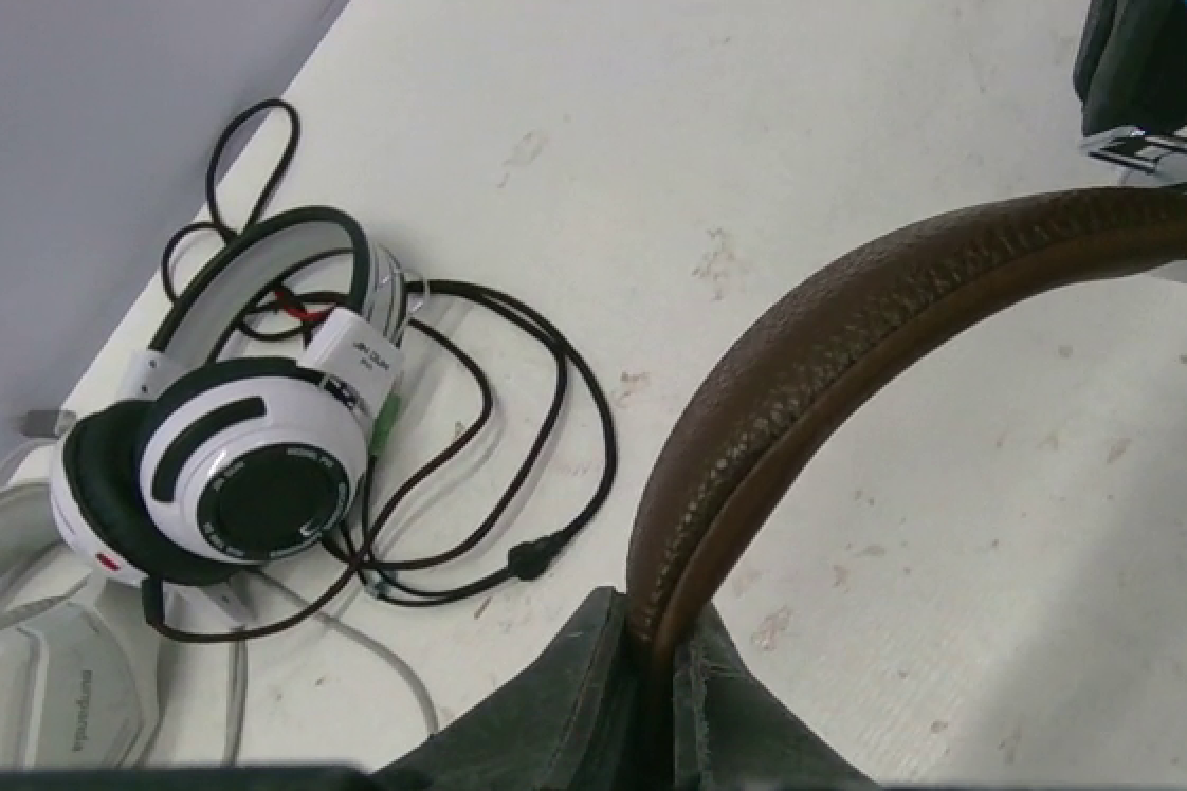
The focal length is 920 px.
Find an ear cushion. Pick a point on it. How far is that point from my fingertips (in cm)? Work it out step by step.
Where the fingertips would meet: at (657, 610), depth ≈ 14.9 cm
Ear cushion: at (98, 443), depth ≈ 41.3 cm
Forward = object depth - fingertip depth = 41.3 - 14.9 = 26.4 cm
Right of the fingertips ≈ -26.4 cm
Down from the fingertips ≈ -4.6 cm
Straight-line distance = √(forward² + right² + down²) = √(26.4² + (-26.4)² + (-4.6)²) = 37.6 cm
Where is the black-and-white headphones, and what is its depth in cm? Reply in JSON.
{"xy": [210, 472], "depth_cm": 38.8}
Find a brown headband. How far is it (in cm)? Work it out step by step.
Location: (877, 309)
Edge pixels: (627, 575), (1097, 188)
Size in pixels = √((1097 - 627)² + (575 - 188)²) = 609 px
Real size ≈ 7.8 cm
Depth = focal length · real size / size in pixels = 920 · 7.8 / 609 = 11.8 cm
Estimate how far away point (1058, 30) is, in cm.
39.3
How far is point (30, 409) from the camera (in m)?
0.586
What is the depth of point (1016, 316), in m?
0.367
